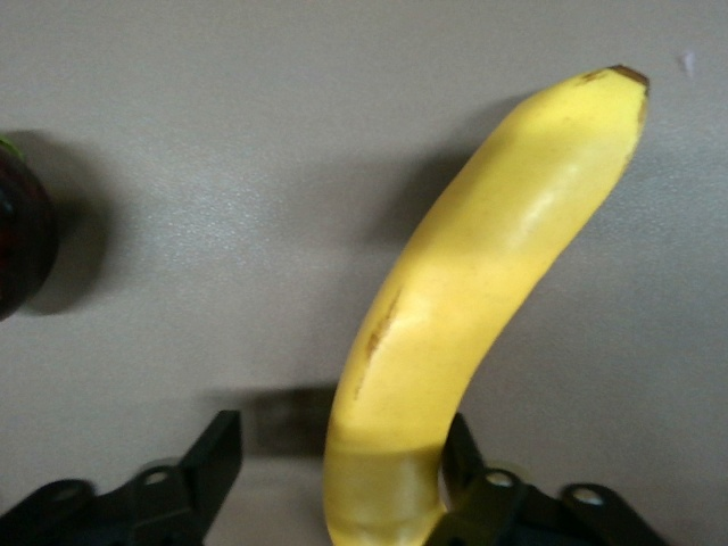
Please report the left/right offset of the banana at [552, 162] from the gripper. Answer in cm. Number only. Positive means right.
+5.8

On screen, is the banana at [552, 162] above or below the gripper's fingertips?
above

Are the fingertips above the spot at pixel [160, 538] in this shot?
yes

